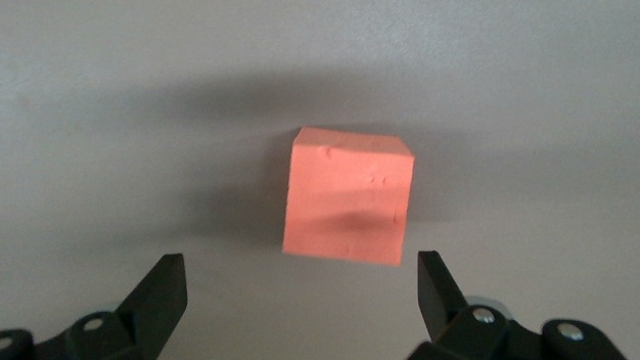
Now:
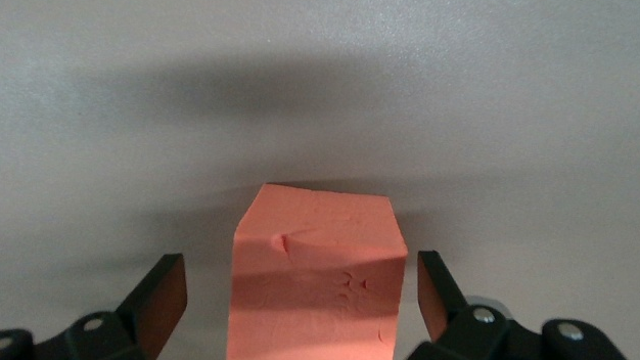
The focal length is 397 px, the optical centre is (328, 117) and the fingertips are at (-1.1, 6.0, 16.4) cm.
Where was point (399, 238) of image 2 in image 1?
[409, 152]
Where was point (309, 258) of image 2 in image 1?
[345, 161]
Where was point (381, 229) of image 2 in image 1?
[395, 151]
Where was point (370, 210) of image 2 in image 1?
[386, 140]
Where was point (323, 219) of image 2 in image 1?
[352, 144]
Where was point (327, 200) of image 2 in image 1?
[352, 137]
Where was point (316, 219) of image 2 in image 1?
[346, 144]
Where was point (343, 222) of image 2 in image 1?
[366, 145]
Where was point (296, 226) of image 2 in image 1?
[334, 144]
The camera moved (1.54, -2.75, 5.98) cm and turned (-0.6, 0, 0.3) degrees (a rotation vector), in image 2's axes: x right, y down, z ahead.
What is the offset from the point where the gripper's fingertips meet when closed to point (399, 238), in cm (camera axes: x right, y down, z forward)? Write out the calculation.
Match in image 1: (409, 152)
Lens distortion: small
Corrected for the turn = (409, 152) rotated by (0.6, 0, -0.3) degrees = (409, 147)
Parallax in y = 147 − 238 = -91 px
Pixels from centre = 147 − 117 = 30 px
Depth = (focal length × move down − pixels from centre × move ahead) / parallax = (397 × (-2.75) − 30 × 5.98) / (-91) = (-1091.75 − 179.4) / (-91) = -1271.15 / (-91) = 14.0 cm
Right of the camera = (x − centre x) × depth / focal length = (399 − 328) × 14.0 / 397 = 2.5 cm
Down from the camera = (y − centre y) × depth / focal length = (238 − 117) × 14.0 / 397 = 4.3 cm
Offset = (right, down, depth) − fingertips = (2.5, 4.3, 14.0) − (-1.1, 6.0, 16.4) = (3.6, -1.7, -2.4) cm
Between the fingers? no
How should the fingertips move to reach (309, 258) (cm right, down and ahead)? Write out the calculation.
Match in image 1: (345, 161)
Lens distortion: small
Corrected for the turn = (345, 161) rotated by (0.6, 0, -0.3) degrees = (345, 157)
Parallax in y = 157 − 258 = -101 px
Pixels from centre = 157 − 117 = 40 px
Depth = (focal length × move down − pixels from centre × move ahead) / parallax = (397 × (-2.75) − 40 × 5.98) / (-101) = (-1091.75 − 239.2) / (-101) = -1330.95 / (-101) = 13.2 cm
Right of the camera = (x − centre x) × depth / focal length = (309 − 328) × 13.2 / 397 = -0.6 cm
Down from the camera = (y − centre y) × depth / focal length = (258 − 117) × 13.2 / 397 = 4.7 cm
Offset = (right, down, depth) − fingertips = (-0.6, 4.7, 13.2) − (-1.1, 6.0, 16.4) = (0.5, -1.3, -3.2) cm
Between the fingers? maybe
